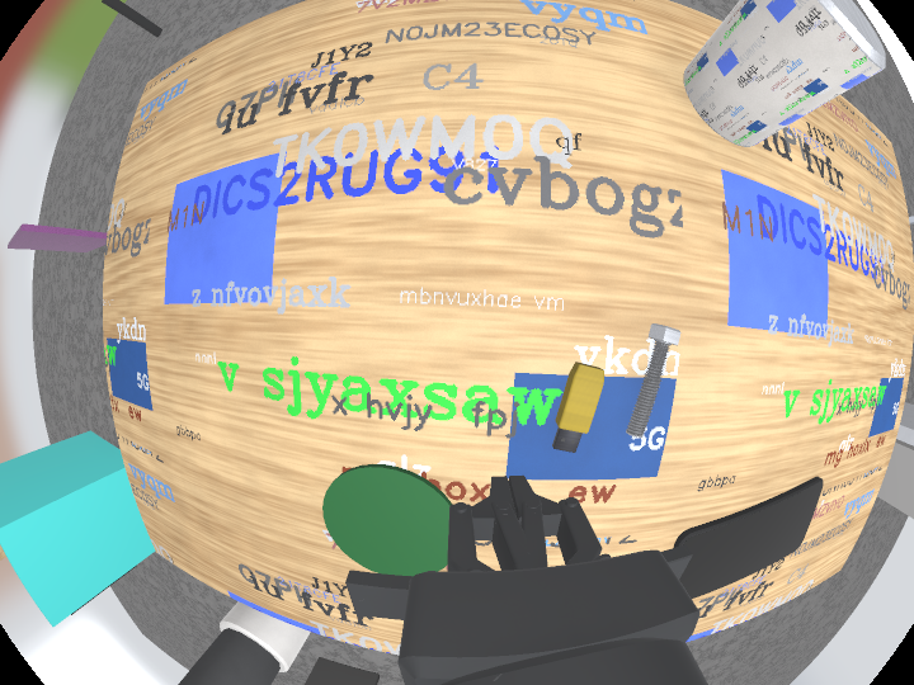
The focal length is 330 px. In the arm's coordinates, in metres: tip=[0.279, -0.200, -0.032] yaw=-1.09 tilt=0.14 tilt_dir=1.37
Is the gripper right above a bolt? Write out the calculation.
Bolt: pixel (653, 377)
Where the gripper would land: (505, 457)
Error right in the image ≈ 0.071 m
Error up in the image ≈ 0.044 m
Image right, in the arm's axes = (cos(yaw), sin(yaw)) = (cos(-1.09), sin(-1.09)) = (0.462, -0.887)
Image up, in the arm's axes = (-sin(yaw), cos(yaw)) = (0.887, 0.462)
Move = error right × image right + error up × image up = 0.071 × (0.462, -0.887) + 0.044 × (0.887, 0.462) = (0.072, -0.043) m
New position = tip + move = (0.279, -0.200) + (0.072, -0.043) = (0.351, -0.243) m
Distance to move = √(0.072² + (-0.043)²) = 0.084 m
Lined up (within 0.02 m)? 0.084 ≥ 0.02, so no
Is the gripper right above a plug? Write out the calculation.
Plug: pixel (578, 405)
Where the gripper would land: (505, 457)
Error right in the image ≈ 0.032 m
Error up in the image ≈ 0.032 m
Image right, in the arm's axes = (cos(yaw), sin(yaw)) = (cos(-1.09), sin(-1.09)) = (0.462, -0.887)
Image up, in the arm's axes = (-sin(yaw), cos(yaw)) = (0.887, 0.462)
Move = error right × image right + error up × image up = 0.032 × (0.462, -0.887) + 0.032 × (0.887, 0.462) = (0.043, -0.014) m
New position = tip + move = (0.279, -0.200) + (0.043, -0.014) = (0.322, -0.214) m
Distance to move = √(0.043² + (-0.014)²) = 0.045 m
Lined up (within 0.02 m)? 0.045 ≥ 0.02, so no
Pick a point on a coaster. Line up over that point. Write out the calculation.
Coaster: pixel (389, 519)
Where the gripper would land: (505, 457)
Error right in the image ≈ -0.064 m
Error up in the image ≈ -0.045 m
Image right, in the arm's axes = (cos(yaw), sin(yaw)) = (cos(-1.09), sin(-1.09)) = (0.462, -0.887)
Image up, in the arm's axes = (-sin(yaw), cos(yaw)) = (0.887, 0.462)
Move = error right × image right + error up × image up = -0.064 × (0.462, -0.887) + (-0.045) × (0.887, 0.462) = (-0.069, 0.036) m
New position = tip + move = (0.279, -0.200) + (-0.069, 0.036) = (0.210, -0.164) m
Distance to move = √((-0.069)² + 0.036²) = 0.078 m
Already lined up (within 0.02 m)? 0.078 ≥ 0.02, so no
